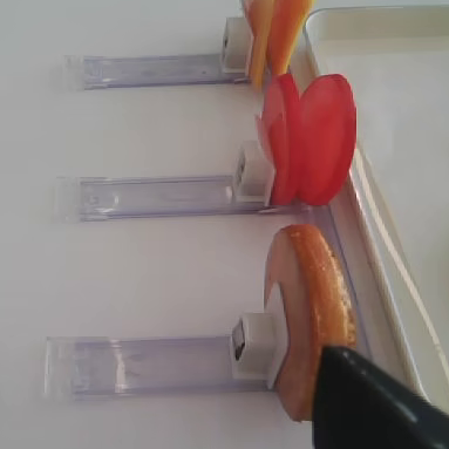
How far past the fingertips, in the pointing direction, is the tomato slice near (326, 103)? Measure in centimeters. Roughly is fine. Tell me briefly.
About 25 centimetres, forward only.
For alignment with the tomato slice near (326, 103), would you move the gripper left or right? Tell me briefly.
I'm going with right.
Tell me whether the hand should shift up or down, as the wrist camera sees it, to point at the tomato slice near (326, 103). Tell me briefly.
Head up to aim at the tomato slice near (326, 103).
